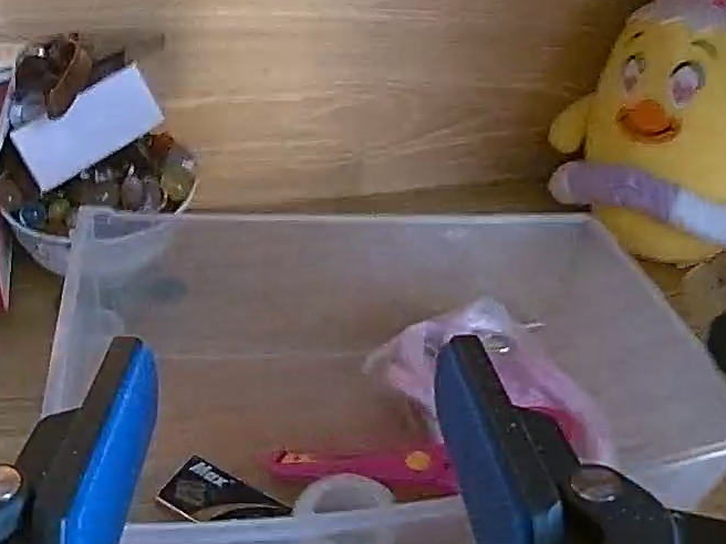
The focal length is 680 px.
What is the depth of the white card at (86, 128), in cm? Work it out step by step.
Real span ≈ 7.1 cm
Endpoints: (24, 165), (150, 92)
Span in pixels = √((150 - 24)² + (165 - 92)²) = 146 px
Distance = focal length · real span / span in pixels = 680 · 7.1 / 146 = 33.1 cm
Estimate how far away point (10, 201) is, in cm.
31.7
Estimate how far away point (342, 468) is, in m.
0.25
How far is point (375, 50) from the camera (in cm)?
42.6
